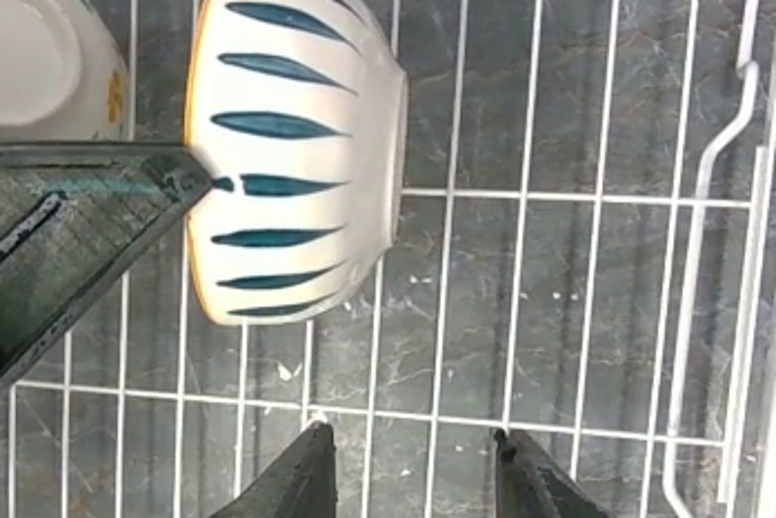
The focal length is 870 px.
Input: Compute the depth of the small round white ceramic bowl at (299, 92) in camera coordinates. In centimetres, please.
Output: 23 cm
Input: Lateral offset, tool tip to the small round white ceramic bowl at (299, 92)? In centimetres, please.
Output: 3 cm to the left
